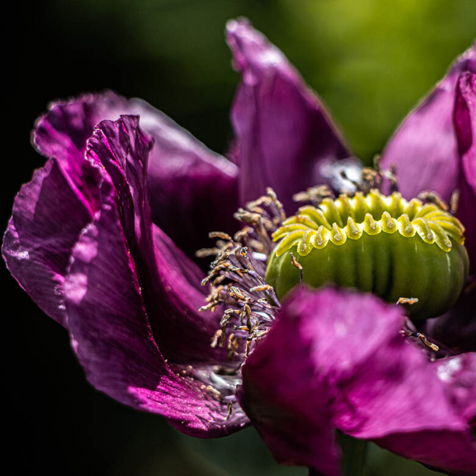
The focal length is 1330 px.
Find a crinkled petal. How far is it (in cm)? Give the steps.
Pixel: (129, 332)
Endpoints: (78, 240), (187, 433)
Size in pixels = √((187 - 78)² + (433 - 240)²) = 222 px
Real size ≈ 2.3 cm
Depth = focal length × real size / size in pixels = 1330 × 2.3 / 222 = 13.8 cm
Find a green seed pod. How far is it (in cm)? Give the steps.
Pixel: (374, 249)
Endpoints: (273, 240), (467, 260)
Size in pixels = √((467 - 273)² + (260 - 240)²) = 195 px
Real size ≈ 2.3 cm
Depth = focal length × real size / size in pixels = 1330 × 2.3 / 195 = 15.7 cm
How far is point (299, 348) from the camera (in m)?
0.126
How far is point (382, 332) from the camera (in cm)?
12.2
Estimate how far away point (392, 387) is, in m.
0.124
